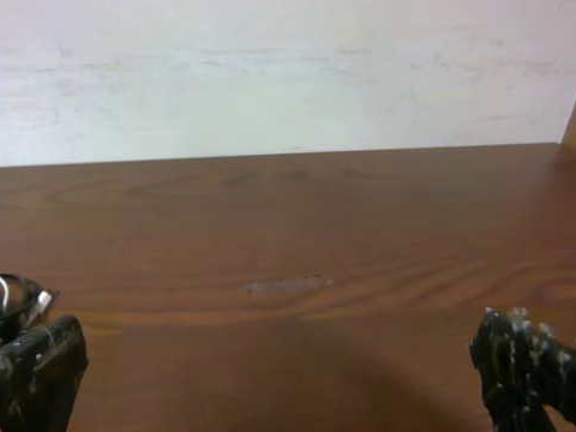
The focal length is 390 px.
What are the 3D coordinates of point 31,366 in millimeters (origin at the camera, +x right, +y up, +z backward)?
(-50, -29, -73)

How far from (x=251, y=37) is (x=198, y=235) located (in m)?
0.289

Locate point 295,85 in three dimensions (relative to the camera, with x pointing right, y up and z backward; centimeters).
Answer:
(1.1, 19.0, -56.9)

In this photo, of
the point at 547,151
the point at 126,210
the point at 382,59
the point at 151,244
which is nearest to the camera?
the point at 151,244

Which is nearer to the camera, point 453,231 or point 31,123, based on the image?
point 453,231

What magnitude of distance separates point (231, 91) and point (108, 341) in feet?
1.268

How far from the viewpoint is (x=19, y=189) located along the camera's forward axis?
1.680 ft

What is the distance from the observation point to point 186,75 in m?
0.540

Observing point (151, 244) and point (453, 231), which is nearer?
point (151, 244)

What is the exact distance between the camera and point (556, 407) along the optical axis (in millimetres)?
72

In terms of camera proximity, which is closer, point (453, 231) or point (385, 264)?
point (385, 264)

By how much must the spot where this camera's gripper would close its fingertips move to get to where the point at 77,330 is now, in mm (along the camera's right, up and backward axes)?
(-47, 7, 4)

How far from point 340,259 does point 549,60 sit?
0.488 metres

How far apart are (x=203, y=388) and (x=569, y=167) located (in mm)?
603

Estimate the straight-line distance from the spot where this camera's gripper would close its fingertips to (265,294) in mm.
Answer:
257

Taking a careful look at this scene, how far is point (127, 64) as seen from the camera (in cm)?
52.3

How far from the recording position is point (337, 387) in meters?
0.272

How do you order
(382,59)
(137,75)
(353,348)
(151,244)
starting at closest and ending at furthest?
(353,348), (151,244), (137,75), (382,59)

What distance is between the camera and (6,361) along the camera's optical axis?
70 millimetres

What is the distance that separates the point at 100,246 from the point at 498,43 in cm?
60.7

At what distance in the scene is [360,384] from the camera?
0.899 feet

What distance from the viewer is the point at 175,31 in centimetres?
51.2

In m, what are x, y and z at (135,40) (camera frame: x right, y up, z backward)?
(-0.205, 0.236, -0.510)

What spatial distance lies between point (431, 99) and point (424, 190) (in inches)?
6.80

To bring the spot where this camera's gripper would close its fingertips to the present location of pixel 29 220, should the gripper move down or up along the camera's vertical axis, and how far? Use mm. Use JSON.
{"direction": "up", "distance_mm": 29}

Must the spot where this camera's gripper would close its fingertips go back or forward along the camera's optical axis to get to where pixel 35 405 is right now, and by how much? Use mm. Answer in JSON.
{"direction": "back", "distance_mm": 18}

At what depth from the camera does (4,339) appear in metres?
0.277
